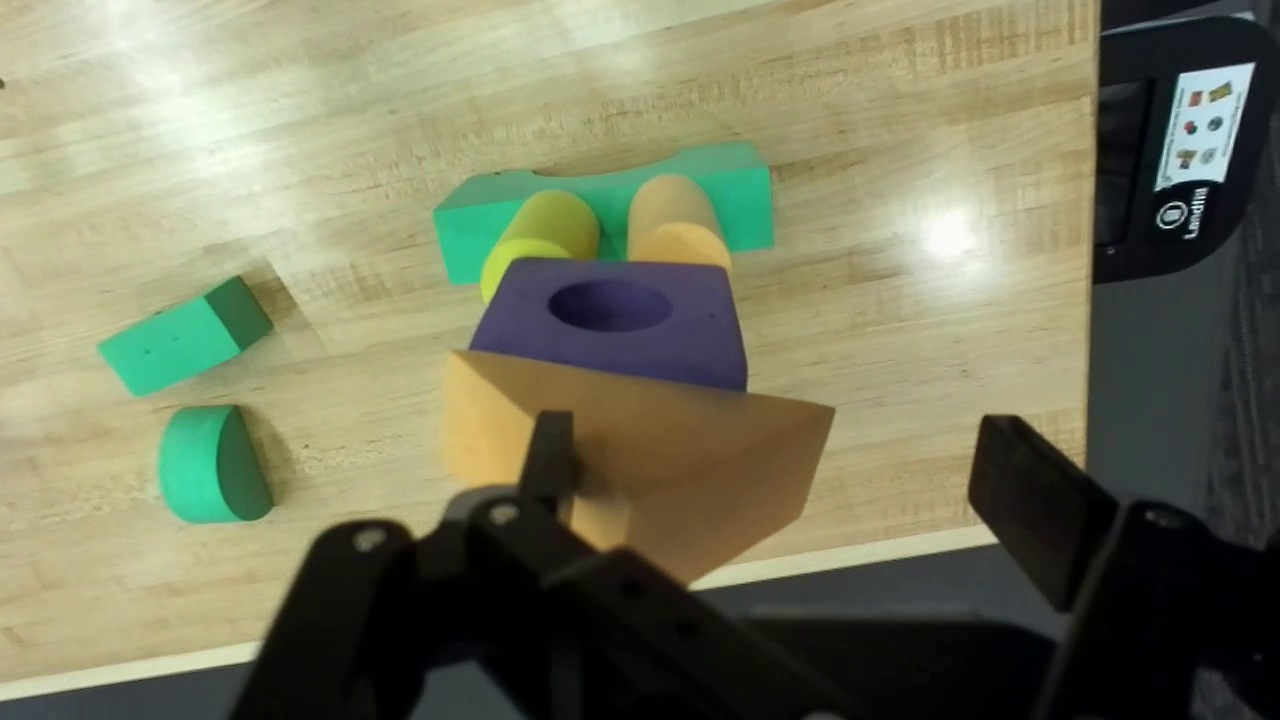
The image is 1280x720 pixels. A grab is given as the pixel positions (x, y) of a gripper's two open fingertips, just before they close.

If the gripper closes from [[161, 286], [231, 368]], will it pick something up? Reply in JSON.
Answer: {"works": true}

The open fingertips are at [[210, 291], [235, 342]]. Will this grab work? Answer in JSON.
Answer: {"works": false, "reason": "too_narrow"}

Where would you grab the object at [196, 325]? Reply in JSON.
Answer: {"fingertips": [[163, 284], [228, 370]]}

